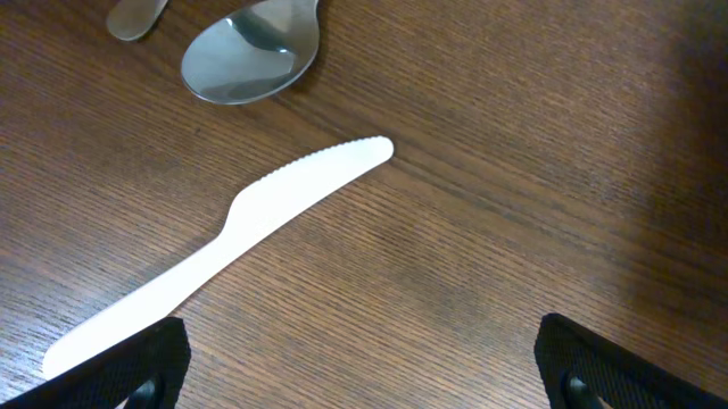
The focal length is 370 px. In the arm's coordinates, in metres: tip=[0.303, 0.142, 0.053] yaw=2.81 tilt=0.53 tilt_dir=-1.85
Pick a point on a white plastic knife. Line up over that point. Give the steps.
White plastic knife: pixel (287, 192)
Where the gripper would land: (367, 294)
Error right in the image ≈ -0.035 m
Error up in the image ≈ 0.044 m
Image right, in the arm's axes = (cos(yaw), sin(yaw)) = (cos(2.81), sin(2.81)) = (-0.946, 0.326)
Image up, in the arm's axes = (-sin(yaw), cos(yaw)) = (-0.326, -0.946)
Move = error right · image right + error up · image up = -0.035 · (-0.946, 0.326) + 0.044 · (-0.326, -0.946) = (0.019, -0.053) m
New position = tip + move = (0.303, 0.142) + (0.019, -0.053) = (0.322, 0.089) m
Distance to move = √(0.019² + (-0.053)²) = 0.056 m
Lined up before the move (within 0.02 m)? 0.056 ≥ 0.02, so no
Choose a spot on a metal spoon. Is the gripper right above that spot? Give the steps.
Metal spoon: pixel (248, 56)
Where the gripper would land: (367, 294)
Error right in the image ≈ -0.050 m
Error up in the image ≈ 0.098 m
Image right, in the arm's axes = (cos(yaw), sin(yaw)) = (cos(2.81), sin(2.81)) = (-0.946, 0.326)
Image up, in the arm's axes = (-sin(yaw), cos(yaw)) = (-0.326, -0.946)
Move = error right · image right + error up · image up = -0.050 · (-0.946, 0.326) + 0.098 · (-0.326, -0.946) = (0.015, -0.109) m
New position = tip + move = (0.303, 0.142) + (0.015, -0.109) = (0.318, 0.033) m
Distance to move = √(0.015² + (-0.109)²) = 0.110 m
Lined up (within 0.02 m)? 0.110 ≥ 0.02, so no
